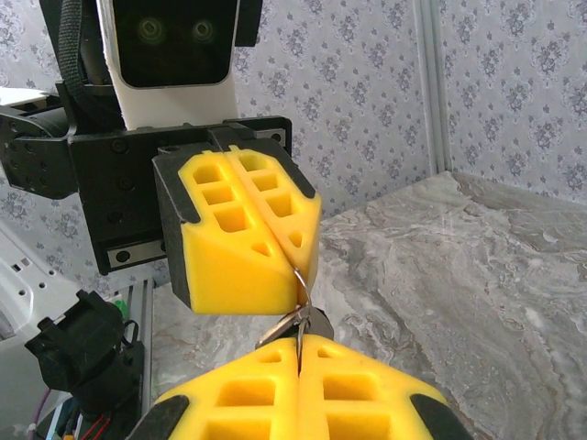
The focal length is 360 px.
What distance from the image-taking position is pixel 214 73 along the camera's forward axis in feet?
0.471

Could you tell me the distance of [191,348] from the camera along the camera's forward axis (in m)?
0.514

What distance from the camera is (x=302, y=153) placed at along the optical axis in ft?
2.547

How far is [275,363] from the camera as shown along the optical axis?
0.249ft

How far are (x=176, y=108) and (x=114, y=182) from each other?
40 mm

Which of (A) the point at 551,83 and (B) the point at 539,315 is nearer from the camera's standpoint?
(B) the point at 539,315

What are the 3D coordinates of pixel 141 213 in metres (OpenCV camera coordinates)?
(-0.066, -0.003, 0.153)

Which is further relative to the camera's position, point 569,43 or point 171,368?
point 569,43

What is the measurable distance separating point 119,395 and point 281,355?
0.447m

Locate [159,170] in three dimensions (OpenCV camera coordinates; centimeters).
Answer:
(-4.7, -1.7, 12.3)

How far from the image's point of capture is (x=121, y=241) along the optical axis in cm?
15.9

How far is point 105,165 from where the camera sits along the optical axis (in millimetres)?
136

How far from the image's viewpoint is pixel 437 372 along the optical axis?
379 mm

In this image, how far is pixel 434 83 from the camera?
2.657 ft

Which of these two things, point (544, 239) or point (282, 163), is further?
point (544, 239)

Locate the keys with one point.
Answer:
(321, 322)

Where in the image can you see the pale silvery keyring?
[278, 328]

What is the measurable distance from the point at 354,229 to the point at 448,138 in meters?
0.363

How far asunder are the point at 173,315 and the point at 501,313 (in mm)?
485
